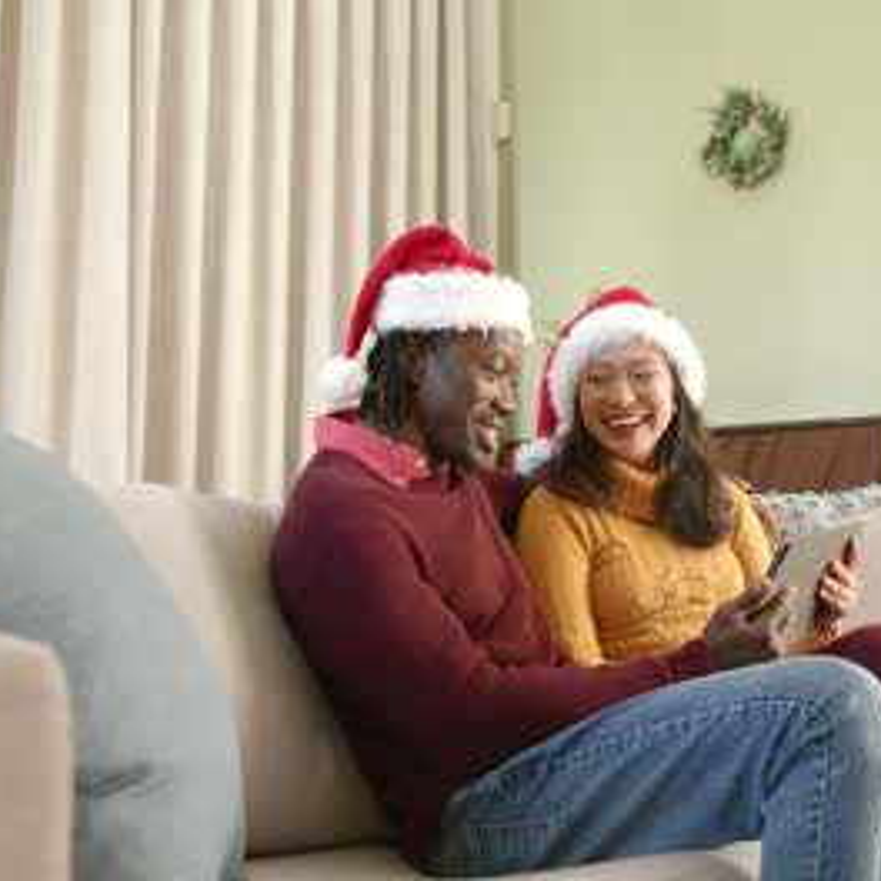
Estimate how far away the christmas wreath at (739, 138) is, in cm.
477.3
